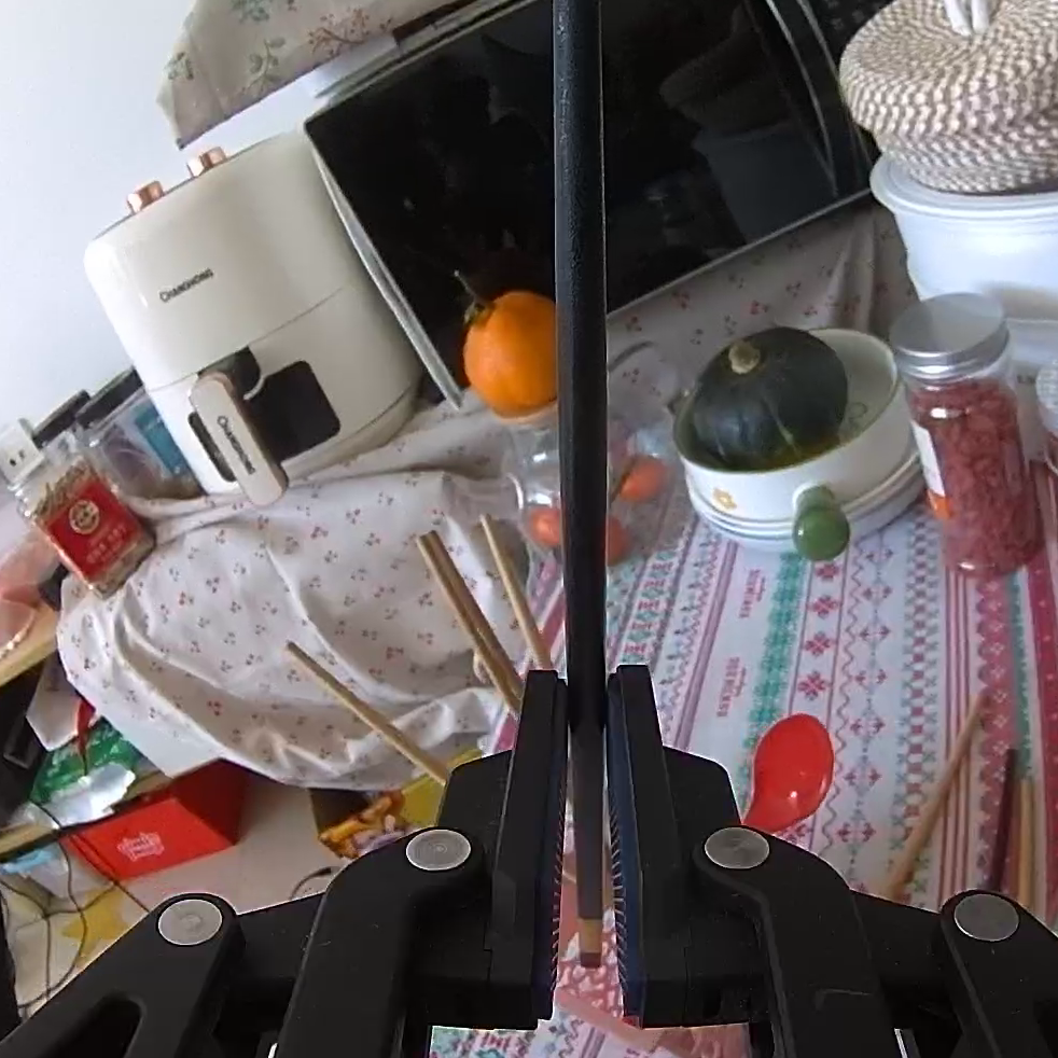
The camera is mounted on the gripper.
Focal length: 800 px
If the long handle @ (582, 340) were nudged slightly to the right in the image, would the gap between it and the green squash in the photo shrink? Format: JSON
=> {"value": "yes"}
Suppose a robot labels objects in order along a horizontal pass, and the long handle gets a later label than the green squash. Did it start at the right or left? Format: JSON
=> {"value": "right"}
